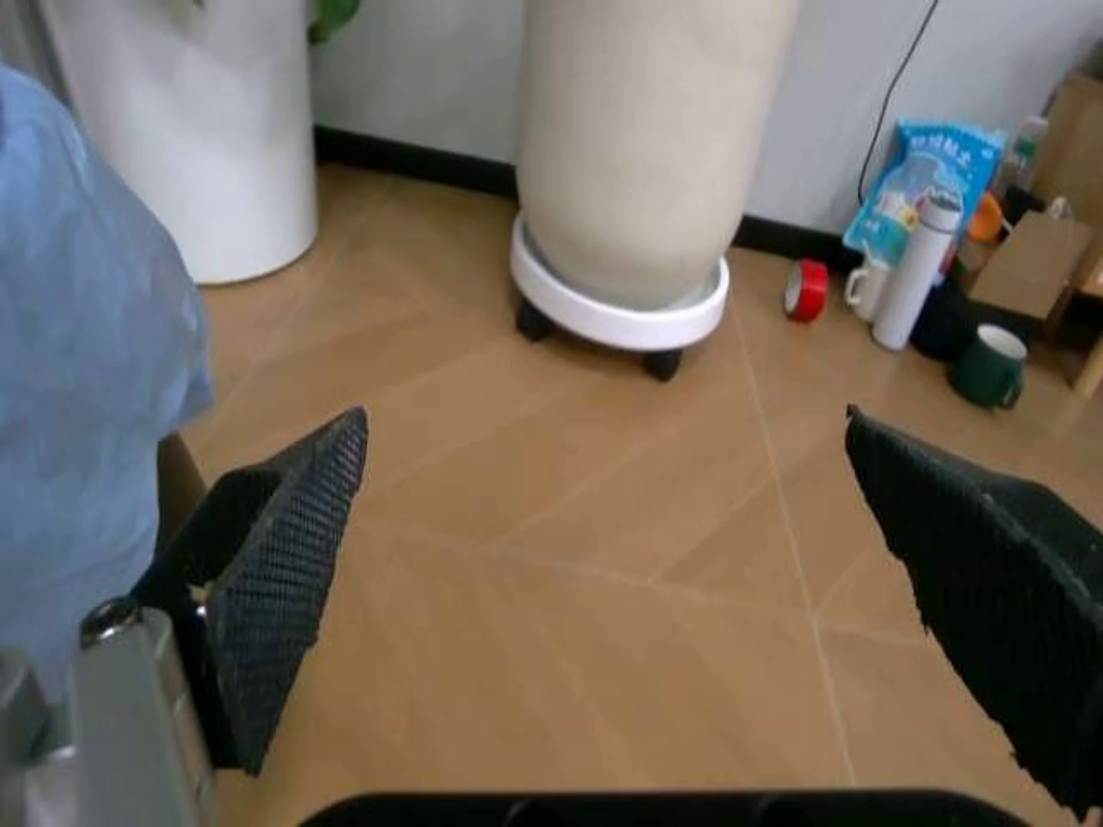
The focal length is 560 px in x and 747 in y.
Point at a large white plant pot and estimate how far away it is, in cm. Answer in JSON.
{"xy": [648, 93], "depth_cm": 74.8}
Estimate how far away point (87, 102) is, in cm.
86.9
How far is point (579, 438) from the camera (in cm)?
88.3
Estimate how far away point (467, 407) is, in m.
0.893
